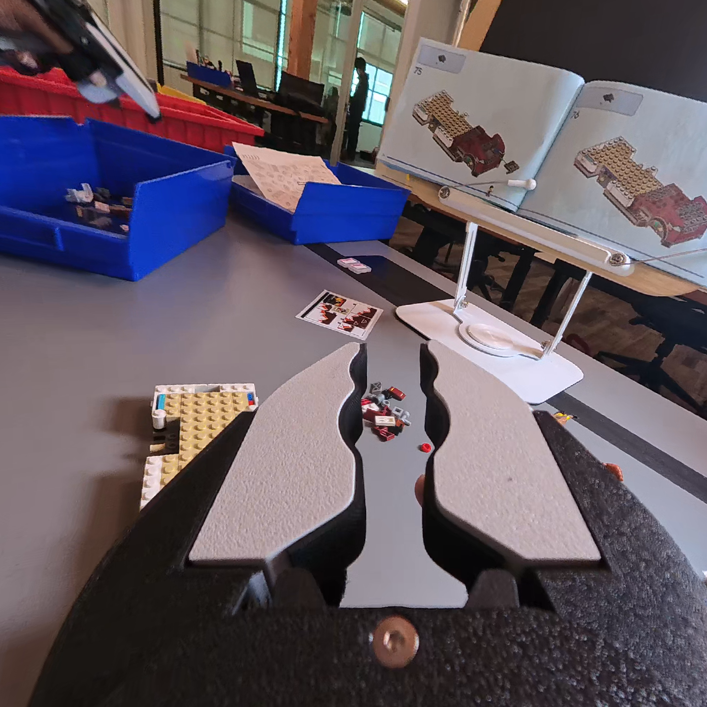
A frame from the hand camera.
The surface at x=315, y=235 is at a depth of 26.8 inches.
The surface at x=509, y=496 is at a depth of 2.7 inches.
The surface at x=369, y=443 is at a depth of 11.7 inches.
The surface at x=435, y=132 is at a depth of 16.8 inches.
